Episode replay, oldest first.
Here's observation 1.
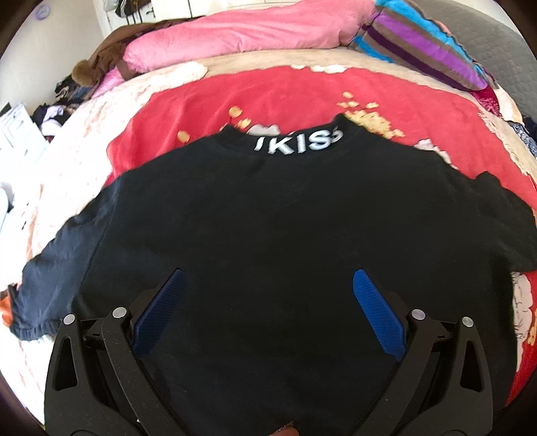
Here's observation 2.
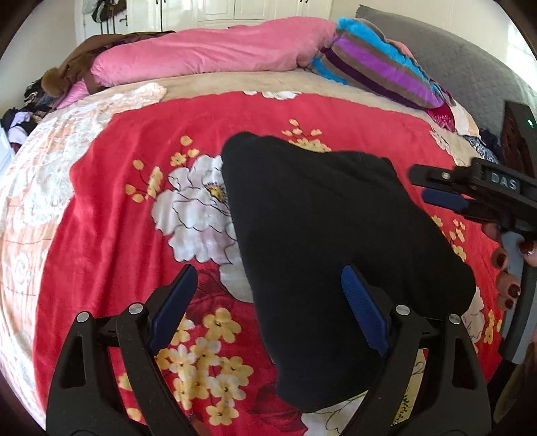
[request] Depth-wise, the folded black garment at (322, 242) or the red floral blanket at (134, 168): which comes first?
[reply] The folded black garment
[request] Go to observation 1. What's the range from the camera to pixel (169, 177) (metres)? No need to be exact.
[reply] 0.18 m
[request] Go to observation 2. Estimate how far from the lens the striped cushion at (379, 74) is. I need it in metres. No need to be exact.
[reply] 0.50 m
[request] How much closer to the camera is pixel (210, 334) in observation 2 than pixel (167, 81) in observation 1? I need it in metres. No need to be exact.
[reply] 0.28 m
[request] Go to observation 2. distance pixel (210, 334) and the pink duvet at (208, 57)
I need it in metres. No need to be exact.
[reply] 0.71 m
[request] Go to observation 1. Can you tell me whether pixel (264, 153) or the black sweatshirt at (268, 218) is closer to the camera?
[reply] The black sweatshirt at (268, 218)
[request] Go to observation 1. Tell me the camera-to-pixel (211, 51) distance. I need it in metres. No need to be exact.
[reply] 0.49 m
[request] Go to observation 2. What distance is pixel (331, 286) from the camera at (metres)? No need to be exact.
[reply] 0.12 m
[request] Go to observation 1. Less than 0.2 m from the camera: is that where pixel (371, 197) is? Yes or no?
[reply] Yes
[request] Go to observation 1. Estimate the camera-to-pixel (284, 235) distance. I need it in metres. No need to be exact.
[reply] 0.15 m
